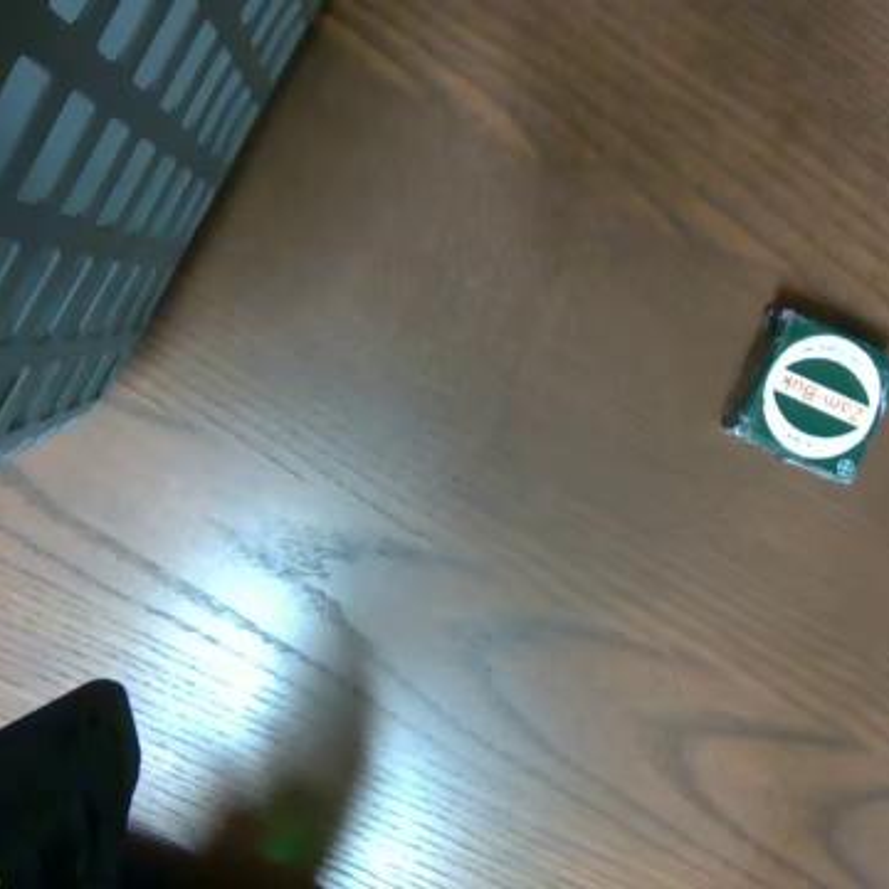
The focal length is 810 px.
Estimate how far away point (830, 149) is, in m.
0.38
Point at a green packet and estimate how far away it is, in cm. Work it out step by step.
Position in the image: (821, 381)
Opposite edges: (748, 369), (877, 424)
Apparent span = √((877 − 748)² + (424 − 369)²) = 140 px
Actual span ≈ 6.4 cm
Distance from the camera = focal length × actual span / apparent span = 810 × 6.4 / 140 = 37.0 cm
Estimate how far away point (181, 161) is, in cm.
26.8
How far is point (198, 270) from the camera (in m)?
0.36
